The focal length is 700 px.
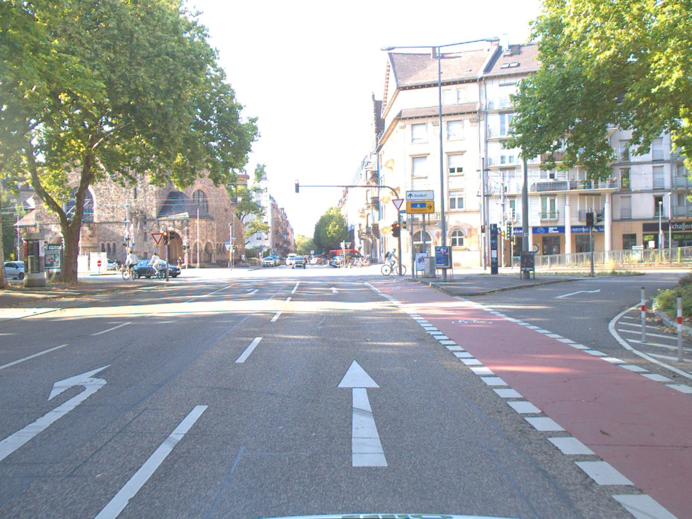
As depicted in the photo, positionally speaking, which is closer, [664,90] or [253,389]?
[253,389]

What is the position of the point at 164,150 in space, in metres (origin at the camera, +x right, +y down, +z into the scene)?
(-10.35, -5.94, 39.98)

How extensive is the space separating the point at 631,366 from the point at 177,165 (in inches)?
1416

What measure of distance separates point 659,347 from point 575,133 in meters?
16.5

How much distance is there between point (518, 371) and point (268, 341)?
4.59m

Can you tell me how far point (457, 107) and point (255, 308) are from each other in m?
57.8

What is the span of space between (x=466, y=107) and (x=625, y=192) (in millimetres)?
18255

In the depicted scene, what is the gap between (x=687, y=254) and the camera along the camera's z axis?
4586cm

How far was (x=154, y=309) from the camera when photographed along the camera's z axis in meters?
21.4

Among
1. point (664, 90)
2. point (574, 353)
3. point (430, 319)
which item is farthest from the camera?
point (664, 90)

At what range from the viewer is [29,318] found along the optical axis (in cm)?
2004

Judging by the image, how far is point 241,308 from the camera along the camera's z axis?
63.5 feet

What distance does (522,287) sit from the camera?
27.0 meters

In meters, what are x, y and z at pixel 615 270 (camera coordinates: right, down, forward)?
(14.76, 0.59, 38.00)

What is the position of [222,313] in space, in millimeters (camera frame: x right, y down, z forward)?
(-3146, 1319, 17911)

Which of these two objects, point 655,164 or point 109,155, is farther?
point 655,164

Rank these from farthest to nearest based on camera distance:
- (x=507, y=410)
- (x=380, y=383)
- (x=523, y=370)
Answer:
(x=523, y=370) > (x=380, y=383) > (x=507, y=410)

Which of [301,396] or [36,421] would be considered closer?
[36,421]

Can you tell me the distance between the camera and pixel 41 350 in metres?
11.9

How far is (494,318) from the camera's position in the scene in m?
15.6

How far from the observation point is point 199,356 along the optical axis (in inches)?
405

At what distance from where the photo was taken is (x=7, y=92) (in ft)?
92.7

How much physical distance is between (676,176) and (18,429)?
71.9m
